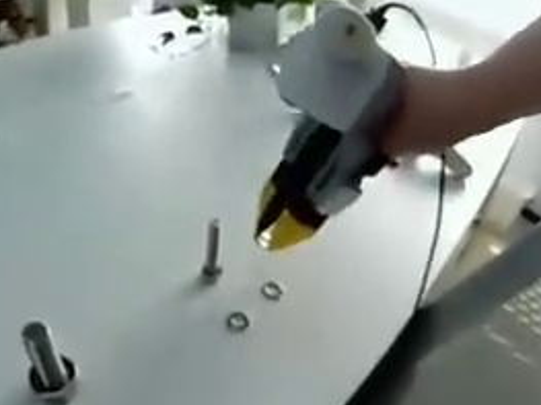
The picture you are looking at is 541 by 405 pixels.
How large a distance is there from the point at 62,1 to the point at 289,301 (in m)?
3.626

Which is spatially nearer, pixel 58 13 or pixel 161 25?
pixel 161 25

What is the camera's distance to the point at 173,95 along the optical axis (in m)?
0.726

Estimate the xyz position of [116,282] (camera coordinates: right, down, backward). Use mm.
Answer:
(-132, 68, -354)

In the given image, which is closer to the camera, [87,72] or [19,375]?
[19,375]

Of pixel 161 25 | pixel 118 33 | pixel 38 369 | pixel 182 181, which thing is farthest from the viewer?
pixel 161 25

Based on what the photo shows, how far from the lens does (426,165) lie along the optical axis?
2.127 ft

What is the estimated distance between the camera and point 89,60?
0.877 meters

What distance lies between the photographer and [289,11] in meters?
1.022

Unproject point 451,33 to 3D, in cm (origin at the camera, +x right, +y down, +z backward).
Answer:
(108.2, -99.1, -225.2)

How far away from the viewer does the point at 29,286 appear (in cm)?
33.1

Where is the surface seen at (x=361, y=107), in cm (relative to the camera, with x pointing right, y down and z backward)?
(5.8, -6.0, -26.9)

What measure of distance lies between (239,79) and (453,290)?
1.996 ft

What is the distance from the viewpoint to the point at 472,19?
7.068 ft

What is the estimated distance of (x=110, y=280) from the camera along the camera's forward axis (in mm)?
354

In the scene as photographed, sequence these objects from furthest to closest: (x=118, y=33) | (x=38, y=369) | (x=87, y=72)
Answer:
1. (x=118, y=33)
2. (x=87, y=72)
3. (x=38, y=369)

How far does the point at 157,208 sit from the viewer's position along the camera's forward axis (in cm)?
45.0

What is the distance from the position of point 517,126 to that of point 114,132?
93.1 cm

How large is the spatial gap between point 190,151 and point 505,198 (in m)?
2.029

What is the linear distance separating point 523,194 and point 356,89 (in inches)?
86.84

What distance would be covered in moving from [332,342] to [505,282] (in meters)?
0.157

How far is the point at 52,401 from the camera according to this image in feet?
0.818
